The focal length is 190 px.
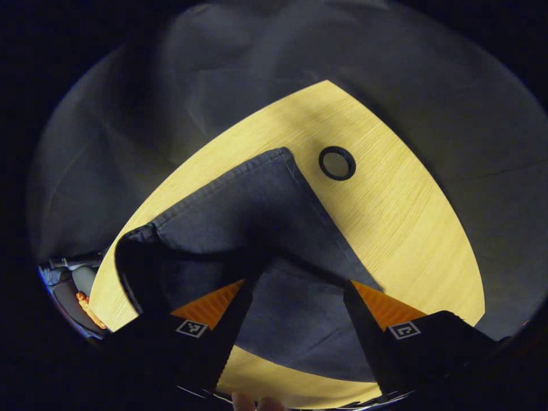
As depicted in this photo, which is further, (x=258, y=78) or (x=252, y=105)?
(x=252, y=105)

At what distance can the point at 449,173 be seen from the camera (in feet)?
0.784

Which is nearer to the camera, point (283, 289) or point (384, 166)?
point (283, 289)

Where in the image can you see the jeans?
(253, 228)

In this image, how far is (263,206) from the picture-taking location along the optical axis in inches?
9.41

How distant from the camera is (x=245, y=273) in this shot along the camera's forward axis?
0.220 meters

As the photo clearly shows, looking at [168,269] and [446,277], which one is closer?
[168,269]

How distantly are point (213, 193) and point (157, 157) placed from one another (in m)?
0.576

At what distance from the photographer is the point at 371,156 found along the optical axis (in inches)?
10.96

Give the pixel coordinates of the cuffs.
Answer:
(225, 182)

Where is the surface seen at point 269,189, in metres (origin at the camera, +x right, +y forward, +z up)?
(-0.006, 0.245, 0.024)

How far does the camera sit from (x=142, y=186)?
2.149 ft

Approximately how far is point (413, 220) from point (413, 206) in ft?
0.100

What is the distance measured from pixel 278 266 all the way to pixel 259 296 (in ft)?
0.182

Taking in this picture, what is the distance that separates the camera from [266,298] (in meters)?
0.218

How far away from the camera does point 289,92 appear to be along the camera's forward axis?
405 millimetres

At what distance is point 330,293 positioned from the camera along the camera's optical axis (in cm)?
22.6

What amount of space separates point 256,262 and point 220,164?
160mm

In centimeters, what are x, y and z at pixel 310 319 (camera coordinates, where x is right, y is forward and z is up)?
(4.7, 21.7, -19.2)
